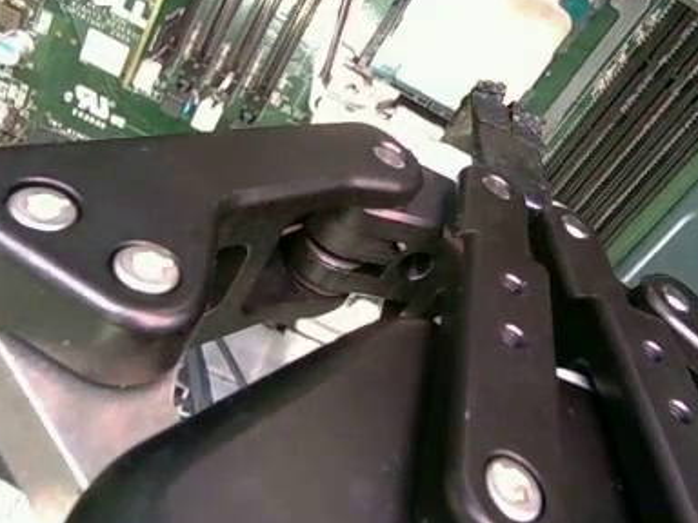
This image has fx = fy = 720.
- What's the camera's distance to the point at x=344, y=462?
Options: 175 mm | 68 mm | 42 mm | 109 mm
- 68 mm
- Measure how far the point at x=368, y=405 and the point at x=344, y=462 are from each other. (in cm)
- 0.8 cm
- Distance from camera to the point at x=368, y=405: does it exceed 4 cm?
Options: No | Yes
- Yes
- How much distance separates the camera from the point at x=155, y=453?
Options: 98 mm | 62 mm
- 62 mm
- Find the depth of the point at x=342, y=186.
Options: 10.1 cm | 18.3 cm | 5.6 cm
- 10.1 cm
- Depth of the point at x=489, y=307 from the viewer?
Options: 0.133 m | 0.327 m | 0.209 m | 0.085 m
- 0.085 m
